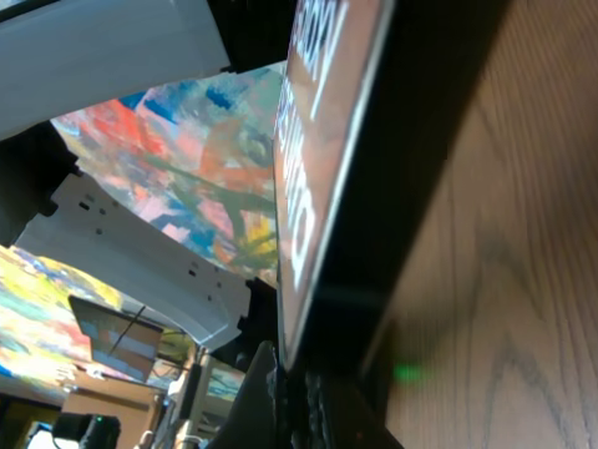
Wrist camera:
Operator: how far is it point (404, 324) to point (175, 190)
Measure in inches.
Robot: The vector from point (404, 324) to point (175, 190) has a length of 35.4 in.
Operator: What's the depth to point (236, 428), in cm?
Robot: Relative to the camera, point (236, 428) sits at a depth of 6.2 cm.
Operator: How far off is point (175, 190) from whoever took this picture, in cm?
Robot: The range from the camera to point (175, 190) is 115.6 cm.
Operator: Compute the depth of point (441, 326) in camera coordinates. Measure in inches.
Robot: Seen from the camera, point (441, 326) lies at a depth of 14.1 in.
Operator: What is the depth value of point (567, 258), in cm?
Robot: Point (567, 258) is at a depth of 26.5 cm.
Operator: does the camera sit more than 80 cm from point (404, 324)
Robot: no
